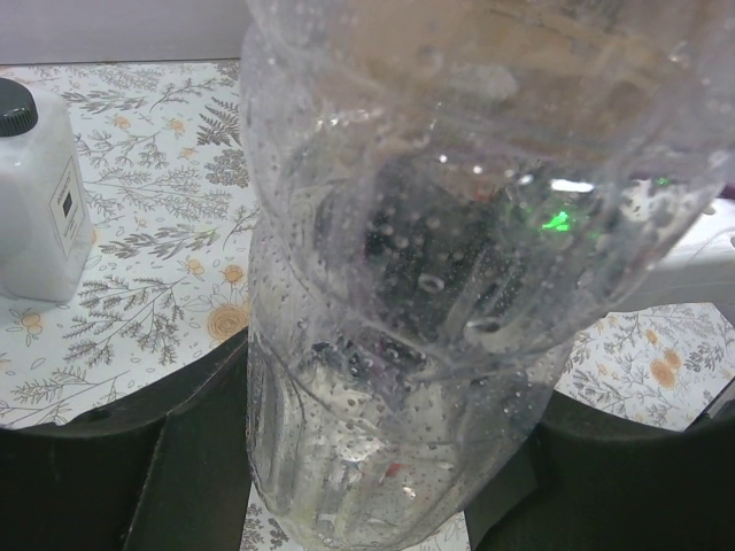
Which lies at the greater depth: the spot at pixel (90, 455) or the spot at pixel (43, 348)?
spot at pixel (43, 348)
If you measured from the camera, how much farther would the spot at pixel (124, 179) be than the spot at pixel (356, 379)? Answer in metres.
0.381
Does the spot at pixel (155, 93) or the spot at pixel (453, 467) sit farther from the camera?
spot at pixel (155, 93)
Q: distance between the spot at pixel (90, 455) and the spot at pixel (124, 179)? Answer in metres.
0.475
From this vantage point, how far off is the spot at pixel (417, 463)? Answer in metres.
0.084
